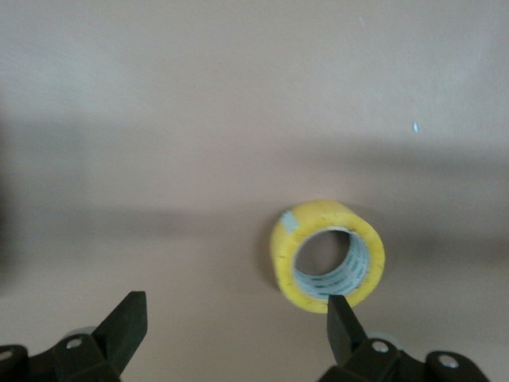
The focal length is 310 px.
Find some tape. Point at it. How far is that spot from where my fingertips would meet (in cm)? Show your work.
Where the fingertips would meet: pixel (237, 311), depth ~ 16.4 cm
Tape: pixel (355, 278), depth ~ 32.3 cm
Forward = object depth - fingertip depth = 32.3 - 16.4 = 15.9 cm
Right of the fingertips ~ 11.4 cm
Down from the fingertips ~ 2.6 cm
Total distance = sqrt(forward**2 + right**2 + down**2) = sqrt(15.9**2 + 11.4**2 + 2.6**2) = 19.7 cm
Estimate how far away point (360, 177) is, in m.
0.332
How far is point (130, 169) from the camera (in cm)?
31.2
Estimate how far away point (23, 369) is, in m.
0.099
